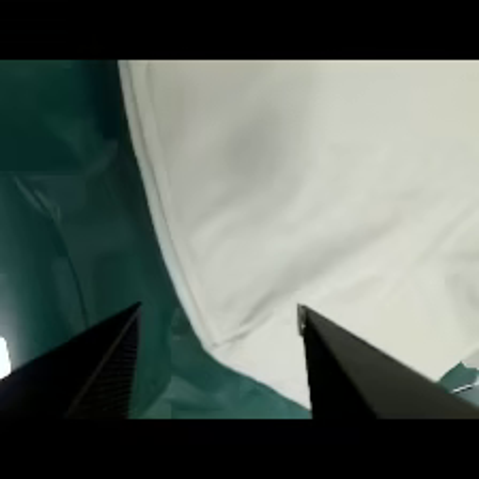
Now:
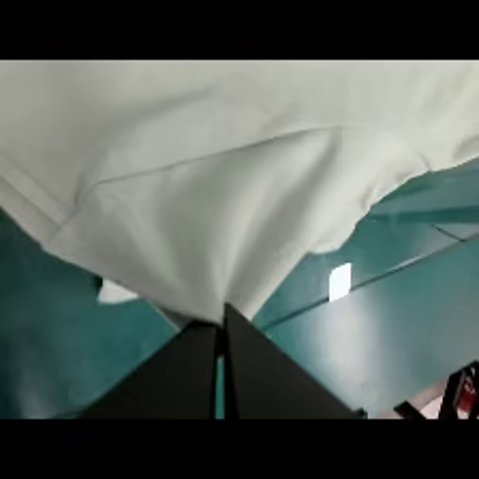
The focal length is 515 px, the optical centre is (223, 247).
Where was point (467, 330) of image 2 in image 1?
out of view
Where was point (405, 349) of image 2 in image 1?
out of view
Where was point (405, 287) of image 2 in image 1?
out of view
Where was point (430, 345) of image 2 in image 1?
out of view
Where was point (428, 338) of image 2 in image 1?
out of view
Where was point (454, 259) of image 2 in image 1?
out of view
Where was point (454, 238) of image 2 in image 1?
out of view
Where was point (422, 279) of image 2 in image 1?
out of view
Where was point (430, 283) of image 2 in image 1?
out of view
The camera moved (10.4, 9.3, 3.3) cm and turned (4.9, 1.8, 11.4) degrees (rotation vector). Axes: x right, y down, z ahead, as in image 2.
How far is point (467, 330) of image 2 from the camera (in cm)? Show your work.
Match in image 1: out of view, so can't triangulate
Depth by eye: about 52.1 cm
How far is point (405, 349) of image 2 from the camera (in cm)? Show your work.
Match in image 1: out of view, so can't triangulate
Depth by eye: about 47.9 cm
